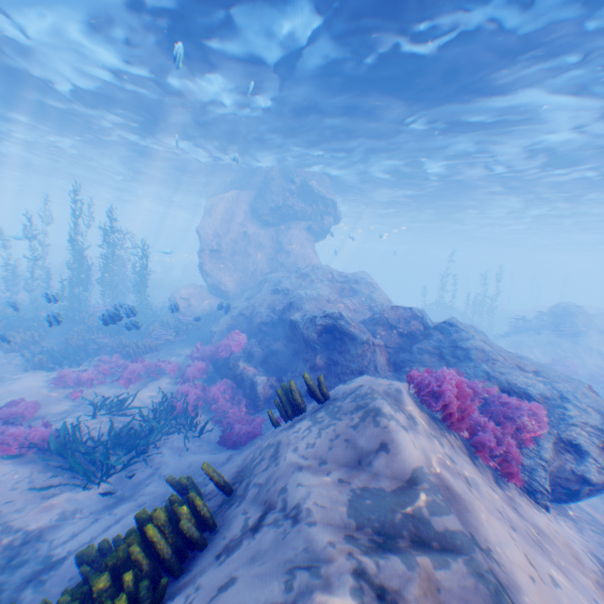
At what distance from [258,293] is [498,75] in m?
14.6

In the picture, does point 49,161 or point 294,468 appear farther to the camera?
point 49,161

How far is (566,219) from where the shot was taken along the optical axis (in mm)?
30047

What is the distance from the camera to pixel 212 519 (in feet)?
12.8

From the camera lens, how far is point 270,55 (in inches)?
430

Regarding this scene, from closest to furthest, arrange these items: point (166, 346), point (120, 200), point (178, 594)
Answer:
point (178, 594)
point (166, 346)
point (120, 200)

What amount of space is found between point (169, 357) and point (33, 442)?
6.45 m

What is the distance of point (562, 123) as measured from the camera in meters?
13.3

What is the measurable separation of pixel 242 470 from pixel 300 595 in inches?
124

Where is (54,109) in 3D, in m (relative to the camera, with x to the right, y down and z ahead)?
(-14.01, -10.91, 17.08)

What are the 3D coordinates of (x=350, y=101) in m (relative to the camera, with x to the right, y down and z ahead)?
(2.14, -8.85, 13.33)

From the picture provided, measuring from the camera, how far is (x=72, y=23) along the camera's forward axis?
10.3 m

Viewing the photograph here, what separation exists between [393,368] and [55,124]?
24872 millimetres

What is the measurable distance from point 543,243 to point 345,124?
45.5 metres

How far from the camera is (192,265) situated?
45.5 m

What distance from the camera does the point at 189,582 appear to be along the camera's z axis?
3092 millimetres

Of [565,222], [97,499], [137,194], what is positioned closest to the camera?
[97,499]

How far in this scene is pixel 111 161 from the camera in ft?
86.1

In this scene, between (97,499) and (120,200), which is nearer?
(97,499)

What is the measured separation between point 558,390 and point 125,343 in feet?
57.3

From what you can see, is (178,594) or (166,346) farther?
(166,346)

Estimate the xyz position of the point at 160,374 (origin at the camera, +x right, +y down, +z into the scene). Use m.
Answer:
(-5.58, 2.86, 11.95)

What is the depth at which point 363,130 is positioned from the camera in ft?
52.2
